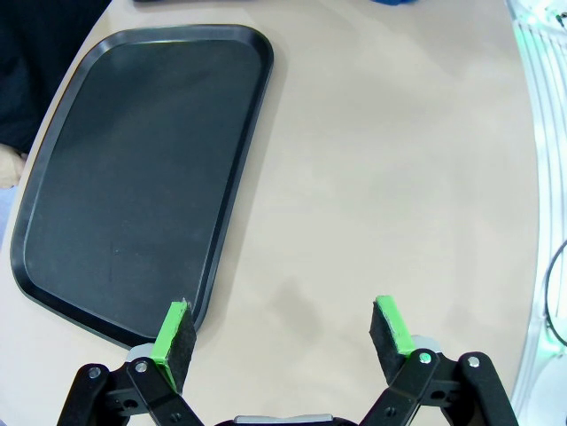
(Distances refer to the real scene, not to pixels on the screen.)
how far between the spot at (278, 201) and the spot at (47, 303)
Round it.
Approximately 10 inches.

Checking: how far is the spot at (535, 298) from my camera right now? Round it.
Approximately 9 inches.

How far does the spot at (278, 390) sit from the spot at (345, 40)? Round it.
Approximately 14 inches.

